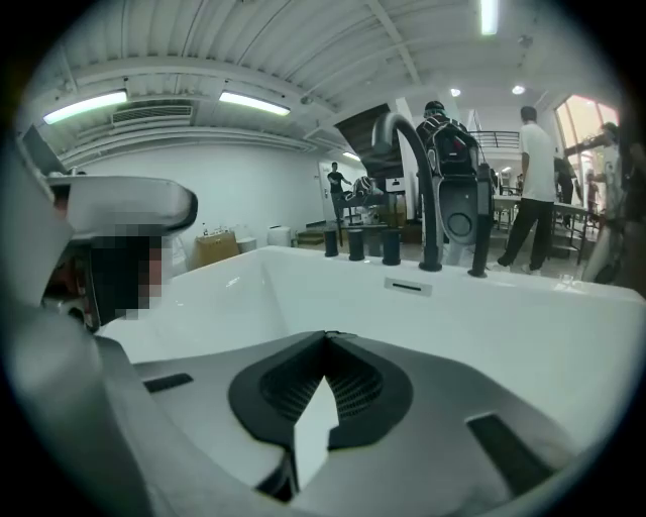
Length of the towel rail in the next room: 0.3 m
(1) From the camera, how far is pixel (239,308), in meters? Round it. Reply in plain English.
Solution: The distance between the lens and pixel (239,308) is 0.6 meters.
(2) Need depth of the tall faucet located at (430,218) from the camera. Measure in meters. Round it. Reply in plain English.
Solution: The camera is separated from the tall faucet located at (430,218) by 0.3 meters.
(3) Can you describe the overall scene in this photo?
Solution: A fisheye view looks over a white bathtub in a large room with white walls and a ribbed white ceiling. Beyond the tub, a few people are standing around, with tables and other equipment behind them. Grey and black gripper parts fill the near part of the view.
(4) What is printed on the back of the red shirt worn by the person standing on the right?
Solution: The shirt that person is wearing is white, not red.
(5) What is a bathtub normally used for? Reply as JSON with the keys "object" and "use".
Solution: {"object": "bathtub", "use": "holding water for a person to bathe in"}
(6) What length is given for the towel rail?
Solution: 0.3 m
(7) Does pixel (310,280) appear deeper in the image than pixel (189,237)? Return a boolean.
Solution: false
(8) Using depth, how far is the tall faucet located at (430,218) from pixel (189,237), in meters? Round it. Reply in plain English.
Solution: The straight-line distance between the tall faucet located at (430,218) and pixel (189,237) is 3.3 meters.
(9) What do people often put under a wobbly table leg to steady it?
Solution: A folded piece of paper or card
